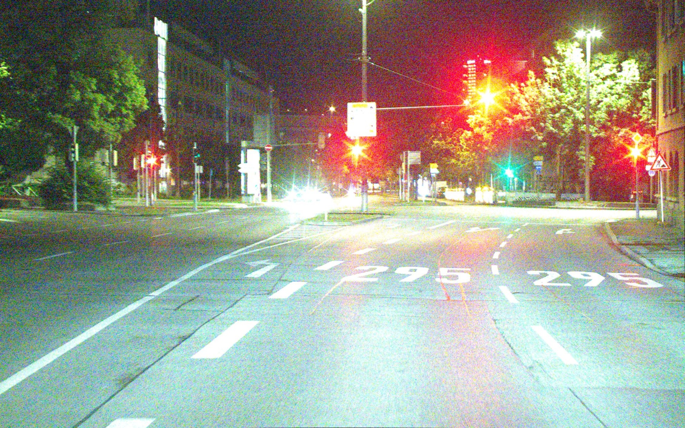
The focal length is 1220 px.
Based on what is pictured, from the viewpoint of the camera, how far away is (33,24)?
66.6m

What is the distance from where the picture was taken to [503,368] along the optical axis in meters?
10.7

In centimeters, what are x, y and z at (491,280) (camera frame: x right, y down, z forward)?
(259, 120, 2092)

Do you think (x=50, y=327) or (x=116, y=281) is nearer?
(x=50, y=327)

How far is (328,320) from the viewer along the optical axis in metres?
14.2

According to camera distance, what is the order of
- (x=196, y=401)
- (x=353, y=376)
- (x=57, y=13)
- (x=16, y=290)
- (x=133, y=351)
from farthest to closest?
(x=57, y=13)
(x=16, y=290)
(x=133, y=351)
(x=353, y=376)
(x=196, y=401)

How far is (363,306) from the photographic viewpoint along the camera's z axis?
15873 millimetres

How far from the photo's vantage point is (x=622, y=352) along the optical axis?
11.8m

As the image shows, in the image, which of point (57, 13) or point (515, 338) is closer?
point (515, 338)

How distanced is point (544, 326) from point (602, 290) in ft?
18.0

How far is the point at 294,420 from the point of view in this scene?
8.21 metres

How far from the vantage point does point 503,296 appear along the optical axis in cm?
1786

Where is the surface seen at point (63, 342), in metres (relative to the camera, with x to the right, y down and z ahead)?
(-2.66, 1.27, 11.78)

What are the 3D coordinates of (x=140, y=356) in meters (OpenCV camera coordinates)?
(-1.80, 1.32, 11.04)

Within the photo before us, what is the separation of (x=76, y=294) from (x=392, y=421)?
9618 mm

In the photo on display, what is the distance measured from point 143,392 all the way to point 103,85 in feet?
184

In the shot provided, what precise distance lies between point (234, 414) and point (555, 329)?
20.3 ft

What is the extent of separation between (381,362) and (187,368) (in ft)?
5.66

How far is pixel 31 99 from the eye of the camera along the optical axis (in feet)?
208

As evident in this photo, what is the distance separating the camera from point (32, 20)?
218ft

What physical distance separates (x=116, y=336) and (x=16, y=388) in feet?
10.8

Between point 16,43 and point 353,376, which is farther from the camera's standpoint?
point 16,43

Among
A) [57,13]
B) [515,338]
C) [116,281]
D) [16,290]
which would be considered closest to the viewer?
[515,338]
